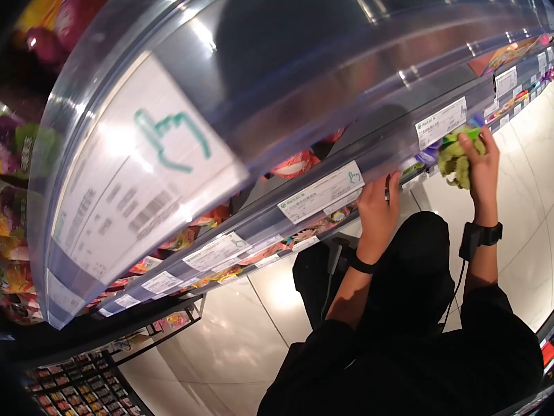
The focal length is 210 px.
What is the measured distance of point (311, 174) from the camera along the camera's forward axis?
22.1 cm

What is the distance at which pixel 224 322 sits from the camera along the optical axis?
1.00 meters

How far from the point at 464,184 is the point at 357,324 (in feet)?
1.16

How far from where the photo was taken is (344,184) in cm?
22.8

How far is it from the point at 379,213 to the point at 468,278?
27.2 centimetres

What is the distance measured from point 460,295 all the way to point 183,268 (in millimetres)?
561

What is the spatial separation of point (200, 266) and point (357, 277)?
0.28 meters

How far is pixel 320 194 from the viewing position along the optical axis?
232 mm

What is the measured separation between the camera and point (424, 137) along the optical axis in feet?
0.65

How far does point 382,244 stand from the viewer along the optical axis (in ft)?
1.10

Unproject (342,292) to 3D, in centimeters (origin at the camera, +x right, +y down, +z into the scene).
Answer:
(13.2, 17.6, 39.8)

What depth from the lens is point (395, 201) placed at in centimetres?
31.7

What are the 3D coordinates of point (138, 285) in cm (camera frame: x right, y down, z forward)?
(-26.6, 14.9, 32.2)

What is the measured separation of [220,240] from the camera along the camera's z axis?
0.26m

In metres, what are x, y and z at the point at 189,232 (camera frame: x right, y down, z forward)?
(-0.113, 0.032, 0.258)

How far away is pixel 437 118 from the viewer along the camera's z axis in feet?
0.59

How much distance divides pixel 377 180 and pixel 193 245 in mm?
285
